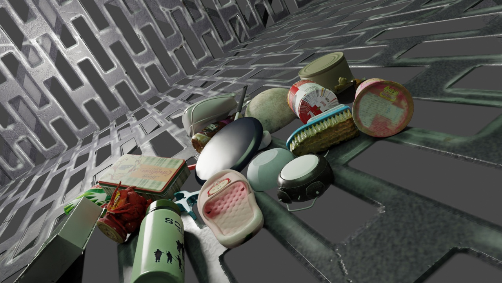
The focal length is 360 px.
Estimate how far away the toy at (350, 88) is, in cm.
80.7
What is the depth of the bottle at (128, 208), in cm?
77.3
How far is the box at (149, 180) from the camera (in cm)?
87.5
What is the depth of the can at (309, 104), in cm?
80.0
